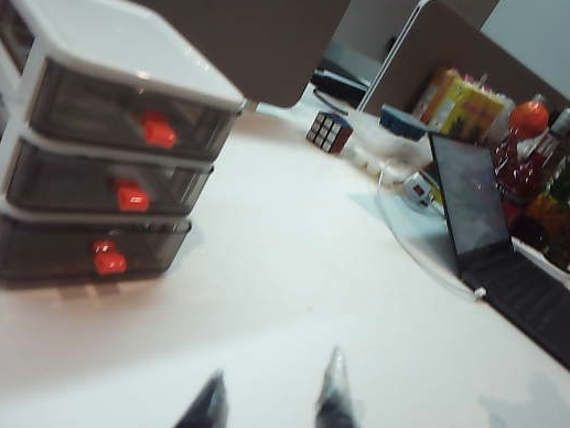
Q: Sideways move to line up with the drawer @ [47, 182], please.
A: Left: 15.7 cm
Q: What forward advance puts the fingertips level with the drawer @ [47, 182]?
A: 19.9 cm
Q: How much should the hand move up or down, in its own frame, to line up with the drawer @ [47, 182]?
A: Down: 6.1 cm
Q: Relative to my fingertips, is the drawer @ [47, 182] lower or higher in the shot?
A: Higher
